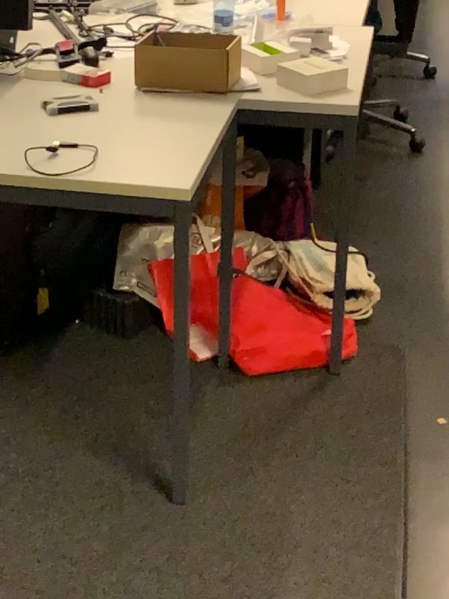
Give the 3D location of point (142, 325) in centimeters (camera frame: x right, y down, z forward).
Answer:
(-23, 7, 306)

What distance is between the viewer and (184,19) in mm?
3271

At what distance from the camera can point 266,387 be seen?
2.83 metres

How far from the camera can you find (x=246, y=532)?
2336 millimetres

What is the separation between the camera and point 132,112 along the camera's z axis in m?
2.48

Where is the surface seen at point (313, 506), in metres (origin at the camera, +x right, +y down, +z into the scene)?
(0.19, 0.43, 2.42)

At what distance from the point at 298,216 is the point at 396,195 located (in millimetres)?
1084

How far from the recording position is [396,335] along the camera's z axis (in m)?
3.10

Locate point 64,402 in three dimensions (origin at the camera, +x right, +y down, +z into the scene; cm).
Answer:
(-39, 25, 274)

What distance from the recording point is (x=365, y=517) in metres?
2.39

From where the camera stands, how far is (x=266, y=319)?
300cm

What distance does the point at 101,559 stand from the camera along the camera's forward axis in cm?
224

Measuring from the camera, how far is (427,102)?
495 cm
